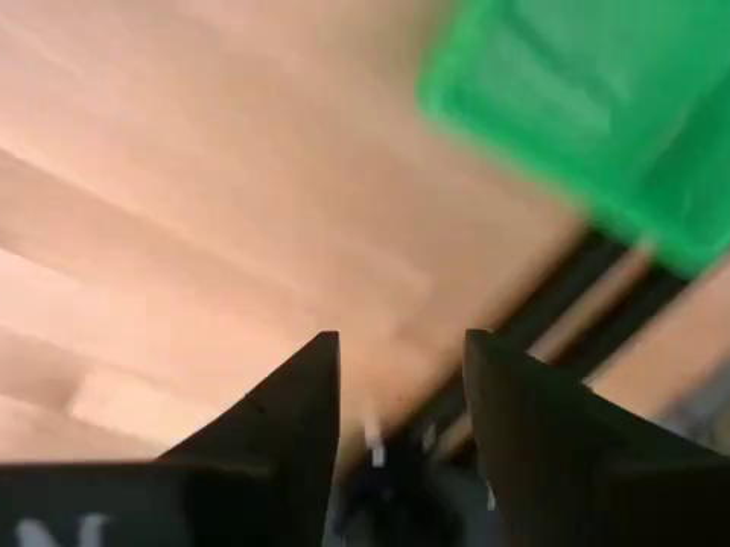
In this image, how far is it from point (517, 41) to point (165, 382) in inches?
10.10

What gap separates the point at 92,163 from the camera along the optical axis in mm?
220

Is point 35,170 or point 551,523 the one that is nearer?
point 551,523

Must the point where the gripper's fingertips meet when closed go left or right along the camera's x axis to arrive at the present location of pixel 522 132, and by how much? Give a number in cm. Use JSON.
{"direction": "right", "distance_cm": 6.5}

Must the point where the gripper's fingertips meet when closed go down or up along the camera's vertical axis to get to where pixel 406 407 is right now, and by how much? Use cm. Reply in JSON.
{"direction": "down", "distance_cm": 6.8}

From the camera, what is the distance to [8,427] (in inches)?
11.39

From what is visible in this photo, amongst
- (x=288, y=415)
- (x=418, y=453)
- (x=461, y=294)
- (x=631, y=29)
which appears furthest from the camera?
(x=418, y=453)

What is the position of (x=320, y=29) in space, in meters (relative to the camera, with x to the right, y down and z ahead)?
(-0.019, -0.101, 0.203)

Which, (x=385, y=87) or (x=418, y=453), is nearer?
(x=385, y=87)

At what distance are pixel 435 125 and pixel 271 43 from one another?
0.264ft

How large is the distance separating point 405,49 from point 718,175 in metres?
0.17

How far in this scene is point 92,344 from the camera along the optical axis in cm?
26.7

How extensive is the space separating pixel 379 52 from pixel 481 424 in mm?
170

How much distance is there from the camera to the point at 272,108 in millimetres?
217

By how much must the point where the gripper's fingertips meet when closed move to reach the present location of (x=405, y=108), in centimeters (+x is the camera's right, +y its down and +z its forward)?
(0.8, -9.4, 11.4)

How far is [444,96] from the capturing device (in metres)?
0.22

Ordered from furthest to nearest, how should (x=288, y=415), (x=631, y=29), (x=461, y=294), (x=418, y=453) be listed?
(x=418, y=453) > (x=461, y=294) > (x=631, y=29) > (x=288, y=415)

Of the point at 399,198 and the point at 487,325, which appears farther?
the point at 487,325

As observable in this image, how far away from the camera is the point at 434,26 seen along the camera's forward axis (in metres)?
0.21

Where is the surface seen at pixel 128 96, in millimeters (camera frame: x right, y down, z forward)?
(-101, -75, 208)

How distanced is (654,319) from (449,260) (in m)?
0.12

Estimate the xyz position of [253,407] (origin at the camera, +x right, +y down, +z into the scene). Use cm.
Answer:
(-1.6, 1.9, 6.9)

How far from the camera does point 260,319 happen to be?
0.27m

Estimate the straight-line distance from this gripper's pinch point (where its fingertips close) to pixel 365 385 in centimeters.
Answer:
20.0

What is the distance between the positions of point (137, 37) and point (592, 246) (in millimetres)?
242

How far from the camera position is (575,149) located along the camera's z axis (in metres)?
0.24

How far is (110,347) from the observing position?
10.60 inches
